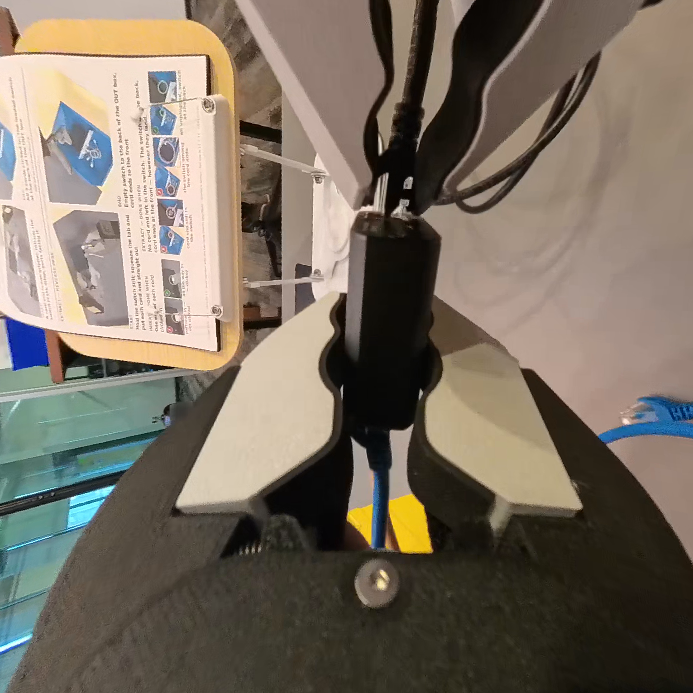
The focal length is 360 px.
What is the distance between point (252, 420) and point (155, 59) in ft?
1.39

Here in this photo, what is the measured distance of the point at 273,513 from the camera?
67mm

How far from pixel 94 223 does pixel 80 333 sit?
12.9 centimetres

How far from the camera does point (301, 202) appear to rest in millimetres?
592

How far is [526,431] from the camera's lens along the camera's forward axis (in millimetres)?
73

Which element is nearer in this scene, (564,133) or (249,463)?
(249,463)

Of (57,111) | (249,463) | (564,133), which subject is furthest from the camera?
(57,111)

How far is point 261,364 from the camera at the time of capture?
0.10 metres

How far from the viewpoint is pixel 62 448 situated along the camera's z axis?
4.99 metres

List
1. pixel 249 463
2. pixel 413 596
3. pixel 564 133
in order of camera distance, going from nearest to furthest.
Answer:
1. pixel 413 596
2. pixel 249 463
3. pixel 564 133

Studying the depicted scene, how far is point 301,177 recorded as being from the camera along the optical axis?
1.926ft

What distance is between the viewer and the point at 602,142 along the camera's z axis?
0.21 meters

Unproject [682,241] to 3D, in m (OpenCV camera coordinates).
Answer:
(0.190, -0.059, 0.186)

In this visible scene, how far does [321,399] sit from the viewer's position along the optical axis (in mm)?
85

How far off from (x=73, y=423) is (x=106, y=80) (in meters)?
5.79

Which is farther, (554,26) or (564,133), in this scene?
(564,133)

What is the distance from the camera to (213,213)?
14.07 inches

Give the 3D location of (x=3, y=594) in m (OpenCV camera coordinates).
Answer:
(-4.232, 3.082, 5.141)

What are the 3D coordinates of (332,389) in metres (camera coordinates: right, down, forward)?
(-0.003, 0.010, 0.086)

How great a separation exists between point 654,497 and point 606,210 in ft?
0.60

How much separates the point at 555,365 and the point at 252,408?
251mm

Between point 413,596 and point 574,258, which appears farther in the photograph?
point 574,258
